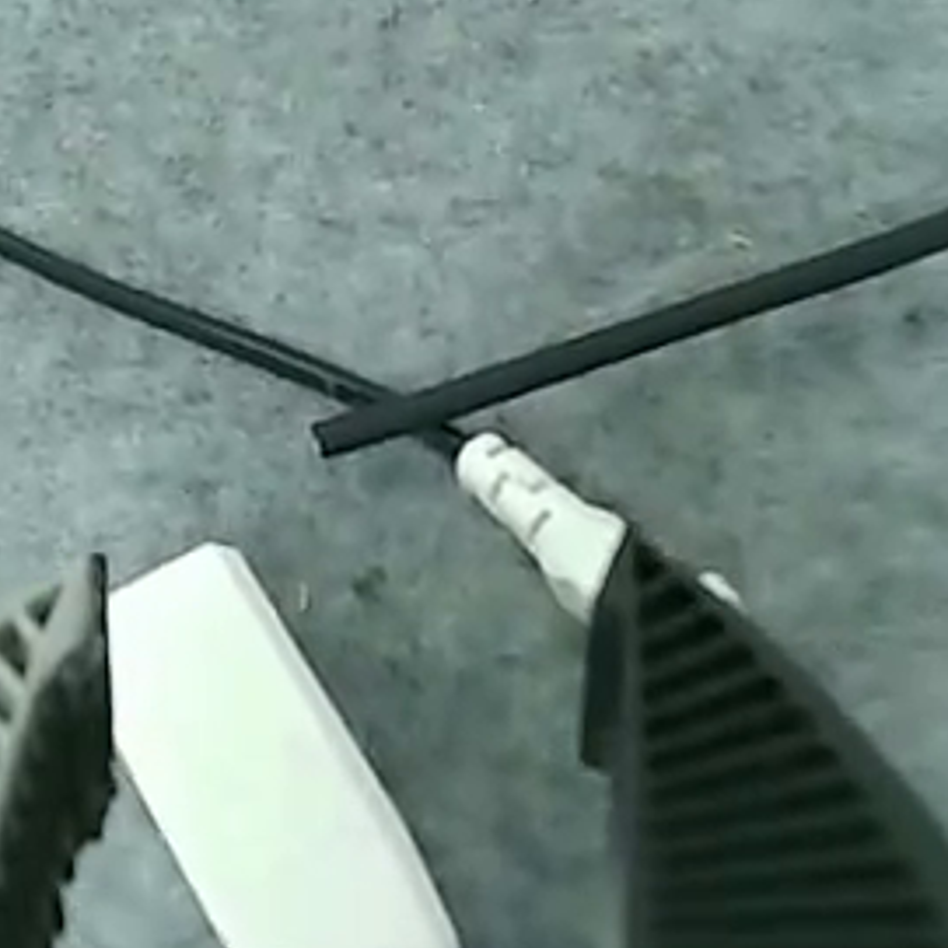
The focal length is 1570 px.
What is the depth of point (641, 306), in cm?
21.2
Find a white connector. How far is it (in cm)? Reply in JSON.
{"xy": [288, 837], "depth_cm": 15.6}
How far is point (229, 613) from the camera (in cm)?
16.5
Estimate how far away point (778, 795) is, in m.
0.096
